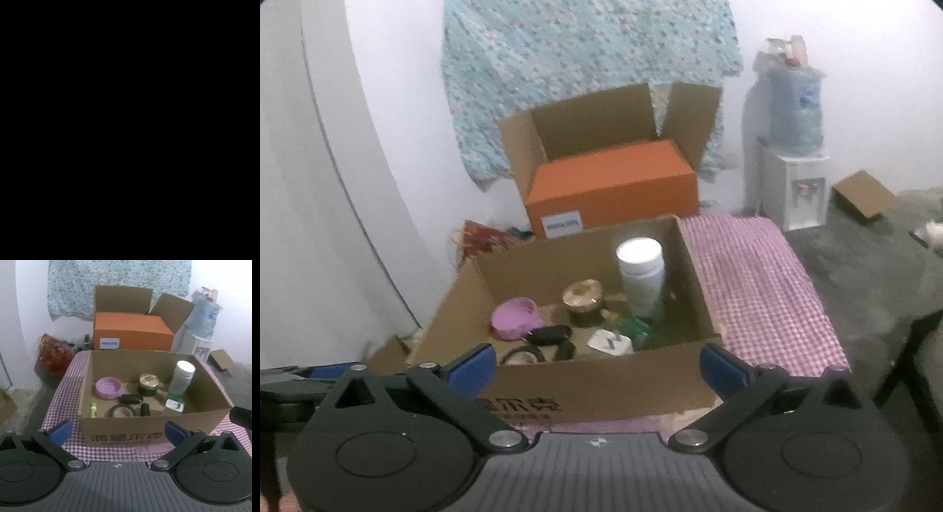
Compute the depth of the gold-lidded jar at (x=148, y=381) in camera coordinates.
39.6 cm.
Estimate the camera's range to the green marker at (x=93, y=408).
34.2 cm.
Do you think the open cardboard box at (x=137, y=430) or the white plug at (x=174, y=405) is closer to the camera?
The open cardboard box.
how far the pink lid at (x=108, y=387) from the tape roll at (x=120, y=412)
9.1 cm.
